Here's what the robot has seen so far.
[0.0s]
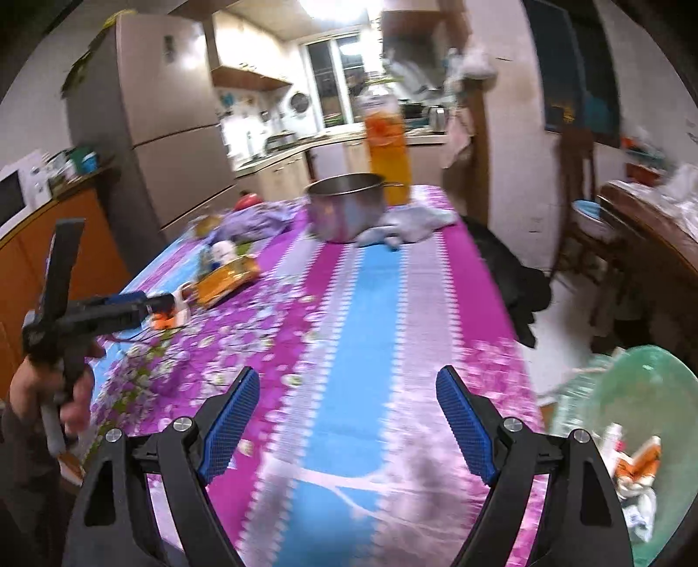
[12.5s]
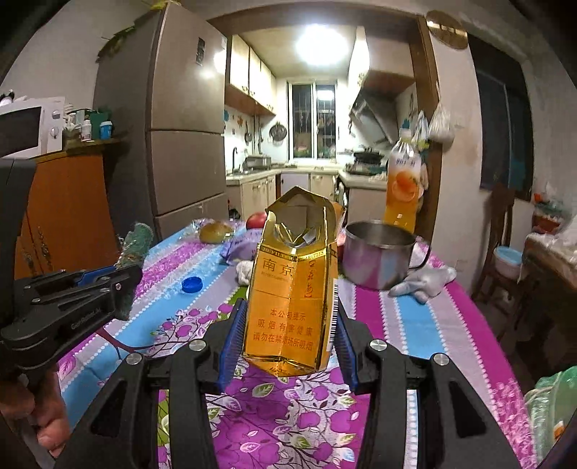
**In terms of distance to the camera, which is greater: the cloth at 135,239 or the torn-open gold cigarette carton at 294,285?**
The cloth.

